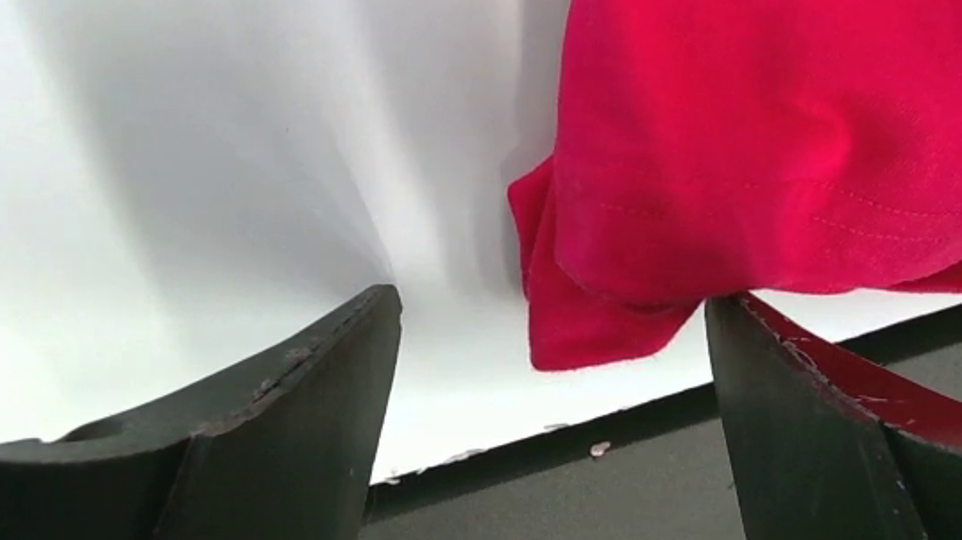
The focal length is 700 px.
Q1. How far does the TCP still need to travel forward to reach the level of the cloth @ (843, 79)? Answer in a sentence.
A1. The approach depth from the fingertips to the cloth @ (843, 79) is about 1.5 cm.

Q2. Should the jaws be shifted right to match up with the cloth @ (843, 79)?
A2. yep

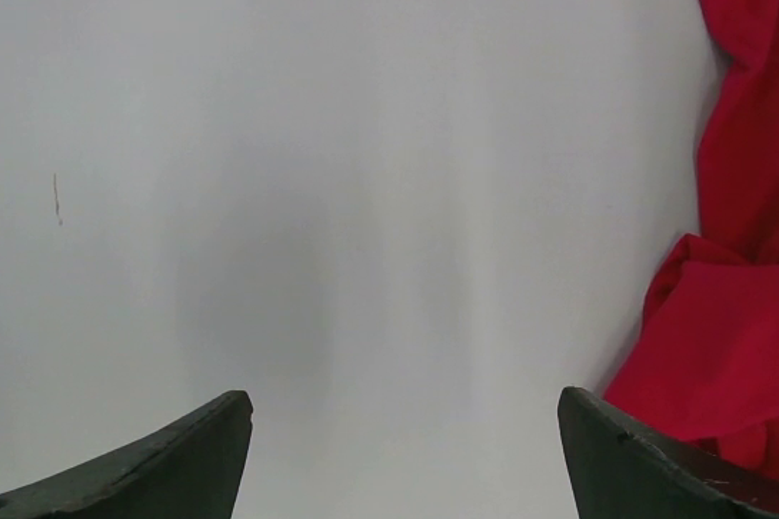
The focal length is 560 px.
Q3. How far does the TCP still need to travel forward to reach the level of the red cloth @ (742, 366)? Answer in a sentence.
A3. The approach depth from the fingertips to the red cloth @ (742, 366) is about 8.6 cm.

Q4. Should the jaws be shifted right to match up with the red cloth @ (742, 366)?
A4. yep

